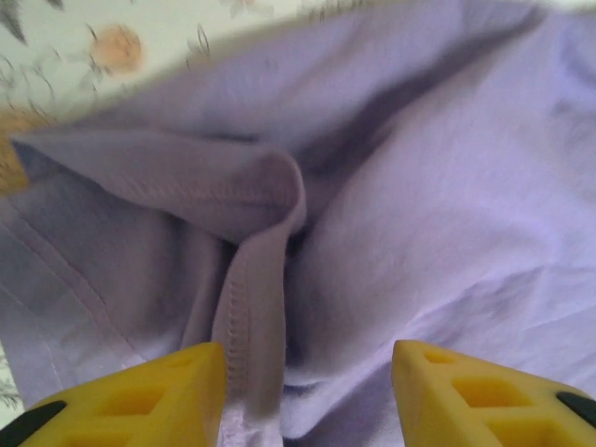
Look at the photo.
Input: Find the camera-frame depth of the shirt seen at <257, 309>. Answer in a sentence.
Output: Along the camera's viewing axis, the shirt seen at <257, 309> is 11.1 centimetres out.
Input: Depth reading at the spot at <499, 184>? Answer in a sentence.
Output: Relative to the camera, the spot at <499, 184> sits at a depth of 14.0 centimetres.
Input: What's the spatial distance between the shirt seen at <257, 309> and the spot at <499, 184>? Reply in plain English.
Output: Straight-line distance, the shirt seen at <257, 309> to the spot at <499, 184>: 10.3 centimetres.
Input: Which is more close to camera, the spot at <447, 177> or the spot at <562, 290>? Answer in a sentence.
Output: When the spot at <447, 177> and the spot at <562, 290> are compared by distance to the camera, the closer is the spot at <447, 177>.
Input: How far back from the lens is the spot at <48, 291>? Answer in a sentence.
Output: The distance from the camera to the spot at <48, 291> comes out to 13.8 centimetres.
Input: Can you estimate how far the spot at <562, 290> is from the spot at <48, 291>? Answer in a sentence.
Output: The Euclidean distance from the spot at <48, 291> to the spot at <562, 290> measures 21.7 centimetres.
